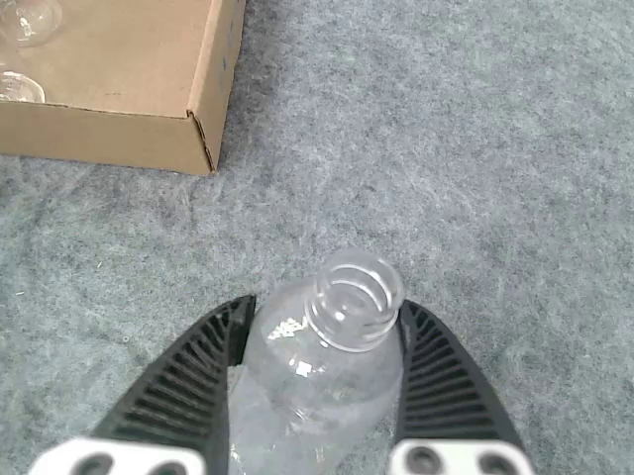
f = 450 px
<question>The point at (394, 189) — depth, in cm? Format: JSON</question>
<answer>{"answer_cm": 22.2}</answer>
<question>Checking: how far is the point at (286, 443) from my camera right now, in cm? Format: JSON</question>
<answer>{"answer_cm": 14.8}</answer>
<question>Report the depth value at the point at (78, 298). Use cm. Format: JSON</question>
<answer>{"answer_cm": 19.6}</answer>
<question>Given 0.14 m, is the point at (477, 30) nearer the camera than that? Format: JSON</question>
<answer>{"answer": false}</answer>
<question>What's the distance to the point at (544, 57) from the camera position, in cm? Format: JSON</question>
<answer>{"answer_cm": 25.4}</answer>
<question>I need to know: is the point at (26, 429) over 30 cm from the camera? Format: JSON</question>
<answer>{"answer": false}</answer>
